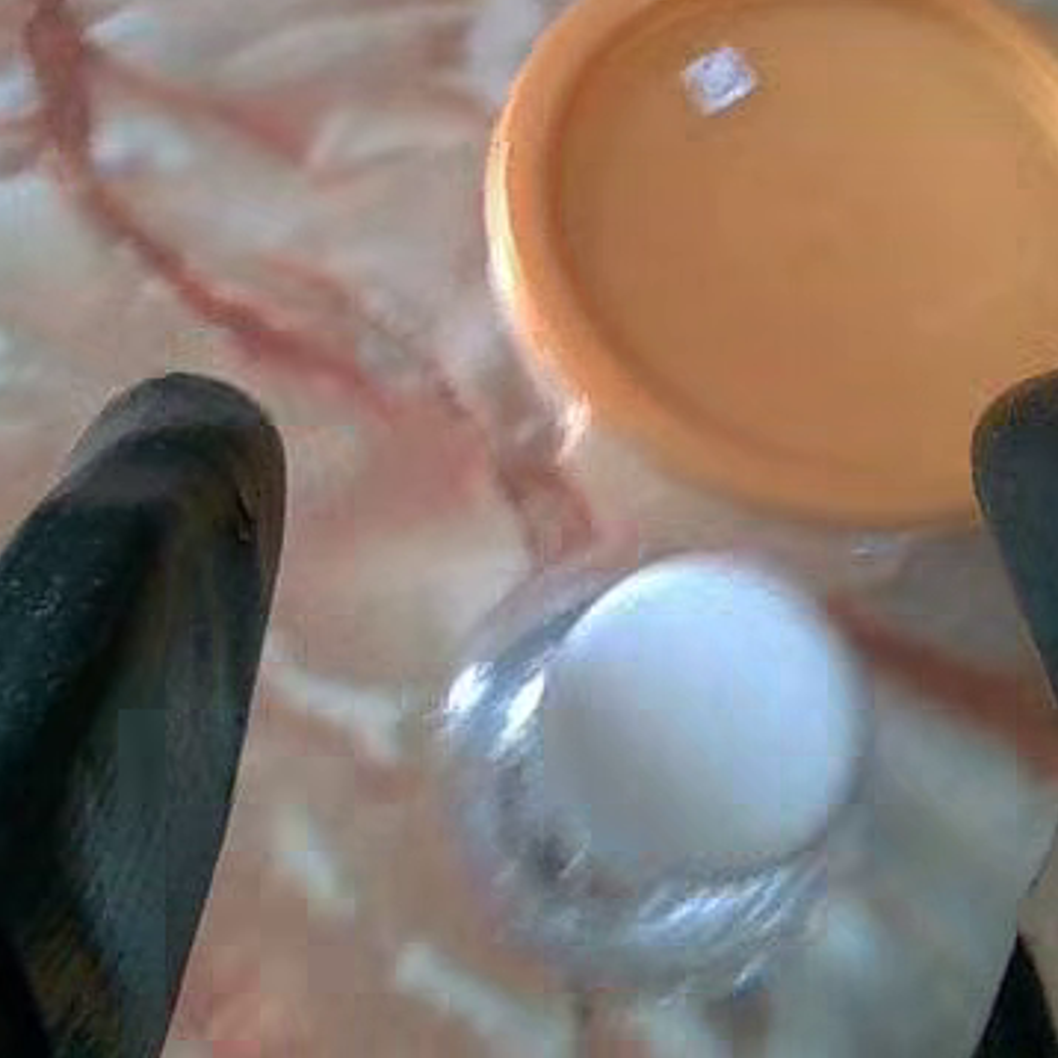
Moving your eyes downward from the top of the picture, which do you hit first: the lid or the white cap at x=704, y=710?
The lid.
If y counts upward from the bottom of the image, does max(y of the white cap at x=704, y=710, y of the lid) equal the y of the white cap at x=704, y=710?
No.
